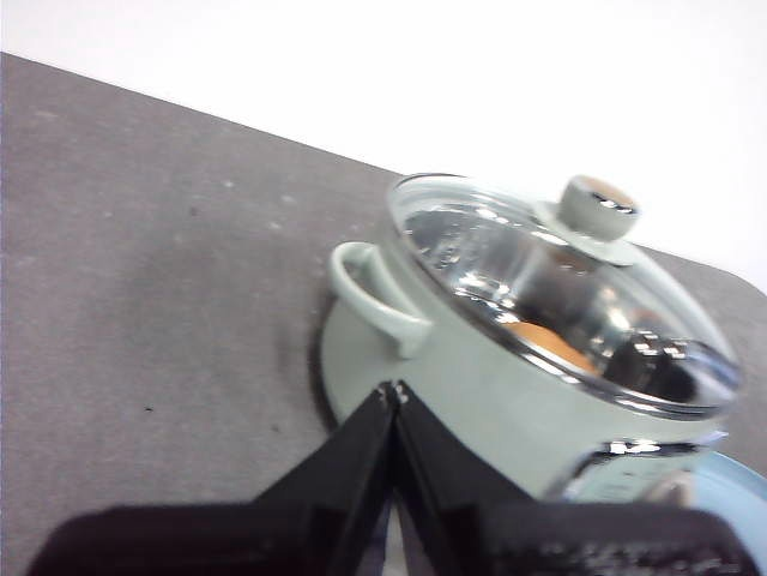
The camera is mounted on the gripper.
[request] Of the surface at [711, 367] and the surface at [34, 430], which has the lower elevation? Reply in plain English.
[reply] The one that's lower is the surface at [34, 430].
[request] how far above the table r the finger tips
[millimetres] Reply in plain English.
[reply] To bring its tips level with the table, the hand must descend 169 mm.
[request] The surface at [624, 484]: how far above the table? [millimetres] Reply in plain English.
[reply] Measured up from the table, the surface at [624, 484] is at 95 mm.
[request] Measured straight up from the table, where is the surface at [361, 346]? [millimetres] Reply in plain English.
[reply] Measured up from the table, the surface at [361, 346] is at 74 mm.
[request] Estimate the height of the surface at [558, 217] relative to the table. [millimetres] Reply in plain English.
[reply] The surface at [558, 217] is 166 mm above the table.
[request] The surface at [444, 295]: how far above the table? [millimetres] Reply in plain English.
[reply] Measured up from the table, the surface at [444, 295] is at 135 mm.
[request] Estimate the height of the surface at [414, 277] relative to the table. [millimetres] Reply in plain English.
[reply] The surface at [414, 277] is 131 mm above the table.
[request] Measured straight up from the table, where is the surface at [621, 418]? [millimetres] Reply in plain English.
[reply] The surface at [621, 418] is 125 mm above the table.
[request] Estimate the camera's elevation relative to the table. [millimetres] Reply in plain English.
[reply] The camera is 254 mm above the table.
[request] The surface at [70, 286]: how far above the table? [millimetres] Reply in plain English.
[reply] The surface at [70, 286] is 0 mm above the table.
